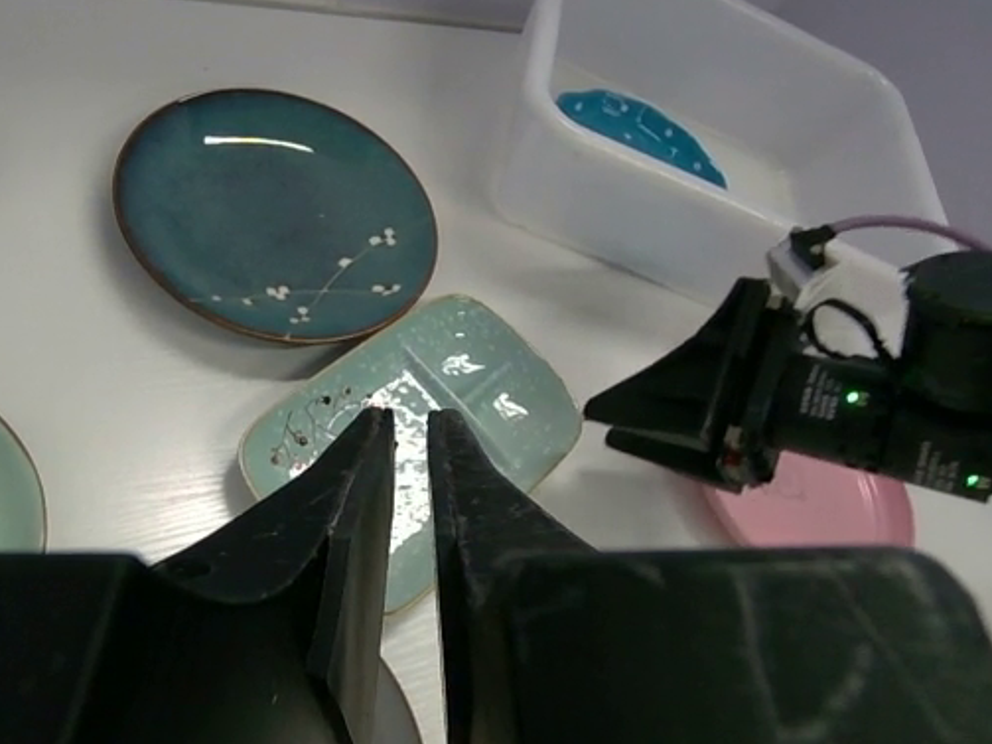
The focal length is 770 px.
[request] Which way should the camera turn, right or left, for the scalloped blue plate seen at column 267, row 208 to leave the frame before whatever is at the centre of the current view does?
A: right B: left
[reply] A
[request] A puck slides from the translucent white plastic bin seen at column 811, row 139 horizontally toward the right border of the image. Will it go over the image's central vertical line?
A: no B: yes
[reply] A
